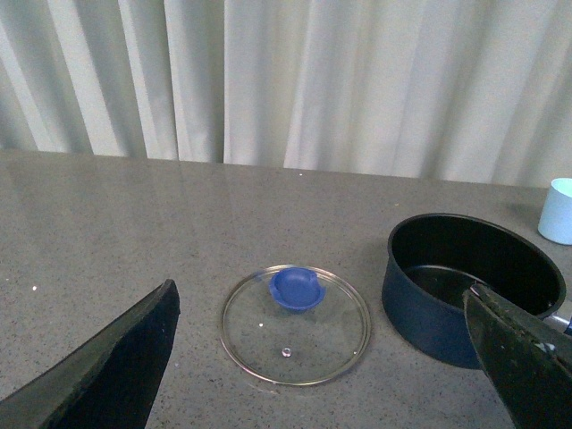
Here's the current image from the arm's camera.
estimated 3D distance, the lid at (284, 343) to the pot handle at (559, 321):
26.2 cm
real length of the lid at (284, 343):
16.4 cm
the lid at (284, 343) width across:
11.7 cm
